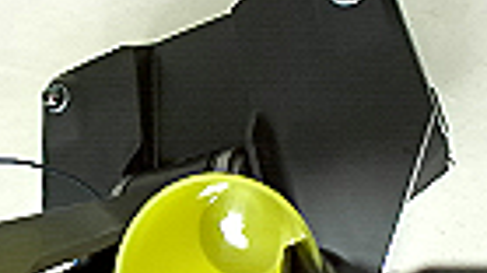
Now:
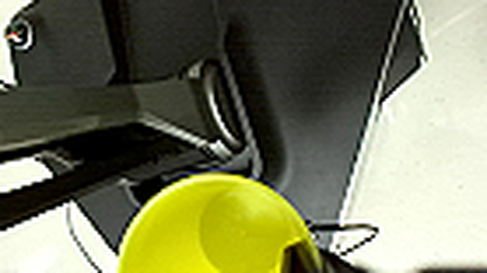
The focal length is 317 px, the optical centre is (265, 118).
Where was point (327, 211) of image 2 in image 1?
out of view
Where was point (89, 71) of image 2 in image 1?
[115, 143]
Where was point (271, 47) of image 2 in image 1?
[298, 142]
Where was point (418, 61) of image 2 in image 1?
[446, 165]
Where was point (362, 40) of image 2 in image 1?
[391, 146]
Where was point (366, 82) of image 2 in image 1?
[394, 190]
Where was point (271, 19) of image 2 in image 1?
[300, 115]
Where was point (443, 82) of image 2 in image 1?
[468, 178]
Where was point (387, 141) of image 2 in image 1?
[408, 234]
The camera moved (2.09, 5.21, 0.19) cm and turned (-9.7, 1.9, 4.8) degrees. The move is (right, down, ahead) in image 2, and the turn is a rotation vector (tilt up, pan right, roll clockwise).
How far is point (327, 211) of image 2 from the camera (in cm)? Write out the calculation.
In image 1: out of view, so can't triangulate
Depth by eye ≈ 40.0 cm
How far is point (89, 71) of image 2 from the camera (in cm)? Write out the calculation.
In image 1: (115, 143)
Lens distortion: small
Corrected for the turn = (115, 143) rotated by (9.7, -1.9, -4.8) degrees = (103, 102)
Disparity in y = 102 − 71 = 31 px
Pixels from centre = 102 − 118 = -16 px
Depth = (focal length × move down − pixels from centre × move ahead) ÷ disparity = (317 × 5.21 − (-16) × 0.19) ÷ 31 = (1651.57 − (-3.04)) ÷ 31 = 1654.61 ÷ 31 = 53.4 cm
